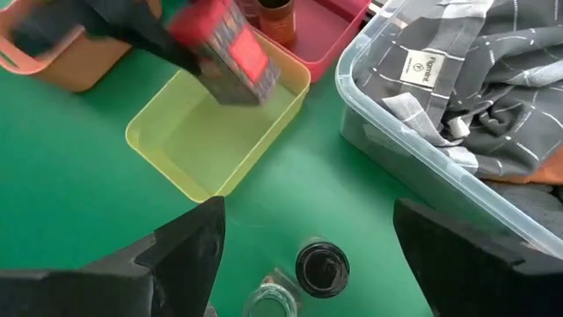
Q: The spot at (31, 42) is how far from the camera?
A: 369mm.
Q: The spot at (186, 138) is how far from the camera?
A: 368mm.
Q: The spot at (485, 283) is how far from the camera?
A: 64mm.
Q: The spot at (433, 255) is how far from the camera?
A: 82mm.
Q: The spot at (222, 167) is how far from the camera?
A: 358mm.
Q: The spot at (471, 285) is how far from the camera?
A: 68mm.
